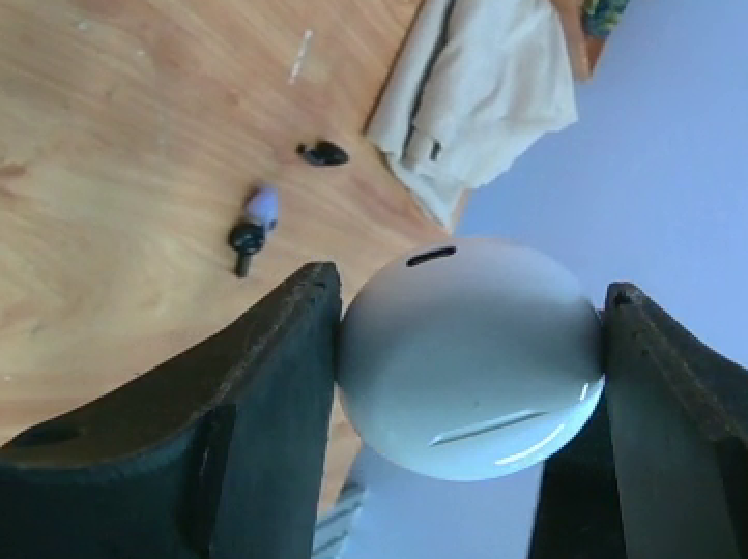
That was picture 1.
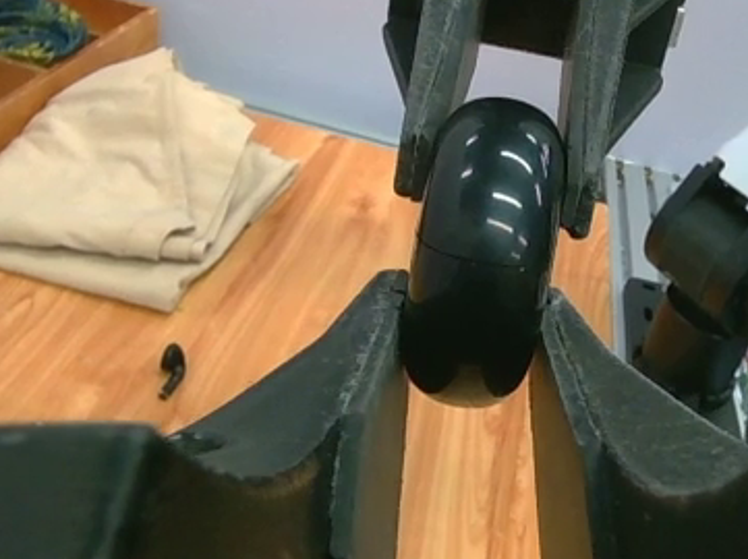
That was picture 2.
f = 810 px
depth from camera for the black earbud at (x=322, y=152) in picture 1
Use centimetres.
41.8 cm
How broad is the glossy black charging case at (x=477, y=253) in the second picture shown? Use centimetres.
1.9 cm
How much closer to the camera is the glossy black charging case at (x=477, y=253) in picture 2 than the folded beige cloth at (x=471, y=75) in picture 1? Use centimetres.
40.4 cm
